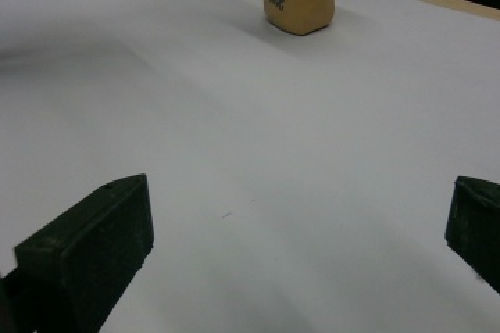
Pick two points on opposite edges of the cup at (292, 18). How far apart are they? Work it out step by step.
True span: about 7.7 cm
Edges: (265, 18), (332, 18)
Apparent span = 332 - 265 = 67 px
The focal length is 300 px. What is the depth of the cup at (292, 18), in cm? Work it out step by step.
Distance = focal length * true span / apparent span = 300 * 7.7 / 67 = 34.5 cm
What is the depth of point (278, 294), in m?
0.155
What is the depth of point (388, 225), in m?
0.178
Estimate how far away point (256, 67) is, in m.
0.299
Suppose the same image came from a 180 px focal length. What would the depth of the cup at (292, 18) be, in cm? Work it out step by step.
Distance = focal length * true span / apparent span = 180 * 7.7 / 67 = 20.7 cm
